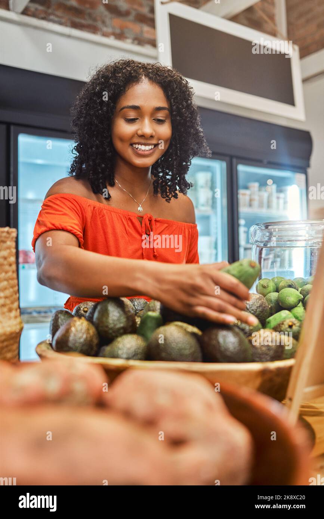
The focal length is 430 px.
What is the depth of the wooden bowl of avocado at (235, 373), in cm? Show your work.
Edge pixels: (38, 357), (290, 378)
Real span ≈ 31.9 cm
Span in the image = √((290 − 38)² + (378 − 357)²) = 253 px
Distance = focal length × real span / span in the image = 430 × 31.9 / 253 = 54.2 cm
